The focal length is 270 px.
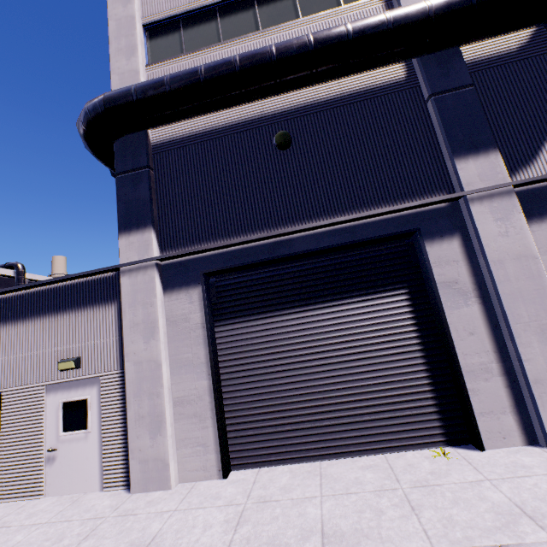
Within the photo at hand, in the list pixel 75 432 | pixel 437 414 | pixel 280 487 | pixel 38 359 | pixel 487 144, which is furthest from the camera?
pixel 38 359

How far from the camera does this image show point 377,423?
569 cm

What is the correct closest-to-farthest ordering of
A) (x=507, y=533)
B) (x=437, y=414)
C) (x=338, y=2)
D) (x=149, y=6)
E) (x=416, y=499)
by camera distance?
(x=507, y=533)
(x=416, y=499)
(x=437, y=414)
(x=338, y=2)
(x=149, y=6)

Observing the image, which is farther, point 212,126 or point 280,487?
point 212,126

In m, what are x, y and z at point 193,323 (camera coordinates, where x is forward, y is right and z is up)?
(6.37, -1.86, -1.16)

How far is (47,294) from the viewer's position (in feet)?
23.3

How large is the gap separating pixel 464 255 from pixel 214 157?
6.28m

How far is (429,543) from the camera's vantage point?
3293mm

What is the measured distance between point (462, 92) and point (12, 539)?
41.1ft

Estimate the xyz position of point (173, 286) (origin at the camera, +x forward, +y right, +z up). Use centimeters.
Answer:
(661, -243, -32)

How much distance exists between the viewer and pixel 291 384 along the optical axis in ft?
19.9

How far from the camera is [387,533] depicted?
3.54 metres

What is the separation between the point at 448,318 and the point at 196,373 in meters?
5.50

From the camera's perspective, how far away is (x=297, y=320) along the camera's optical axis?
6.31 m

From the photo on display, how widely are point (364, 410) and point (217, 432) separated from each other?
316 cm

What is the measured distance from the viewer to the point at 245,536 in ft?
12.9

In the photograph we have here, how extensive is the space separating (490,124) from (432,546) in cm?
785

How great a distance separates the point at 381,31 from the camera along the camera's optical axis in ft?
19.0

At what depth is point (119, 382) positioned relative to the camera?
20.9 ft

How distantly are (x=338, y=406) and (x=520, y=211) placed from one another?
5477mm

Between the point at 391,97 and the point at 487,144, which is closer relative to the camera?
the point at 487,144

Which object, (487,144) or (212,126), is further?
(212,126)

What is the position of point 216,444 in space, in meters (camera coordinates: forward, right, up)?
(5.80, -1.21, -3.62)
